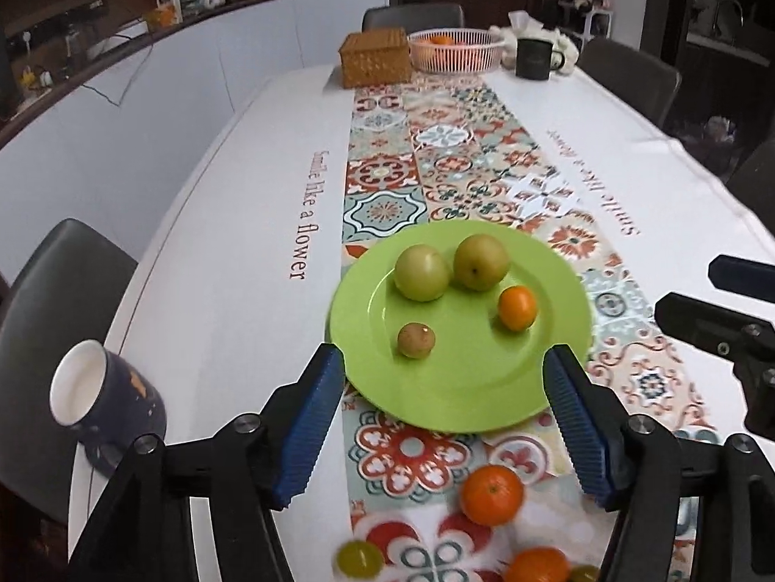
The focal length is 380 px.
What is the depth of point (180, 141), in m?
1.118
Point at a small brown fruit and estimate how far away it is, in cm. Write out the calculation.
Pixel: (415, 339)
Edges: (396, 339), (434, 343)
Size in pixels = √((434 - 396)² + (343 - 339)²) = 38 px
Actual size ≈ 2.9 cm
Depth = focal length · actual size / size in pixels = 380 · 2.9 / 38 = 29.0 cm
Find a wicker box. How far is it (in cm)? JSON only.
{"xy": [375, 56], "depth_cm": 72.7}
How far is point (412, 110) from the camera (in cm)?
65.6
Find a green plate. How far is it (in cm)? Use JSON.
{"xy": [460, 389], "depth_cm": 26.1}
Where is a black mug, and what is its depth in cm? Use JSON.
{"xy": [535, 58], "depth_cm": 75.9}
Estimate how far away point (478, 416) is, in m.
0.236
